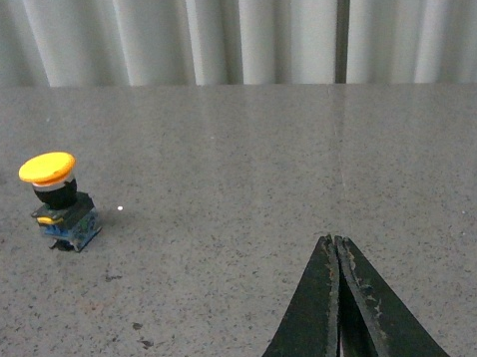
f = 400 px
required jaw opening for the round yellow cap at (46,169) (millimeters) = 39
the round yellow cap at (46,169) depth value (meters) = 0.304
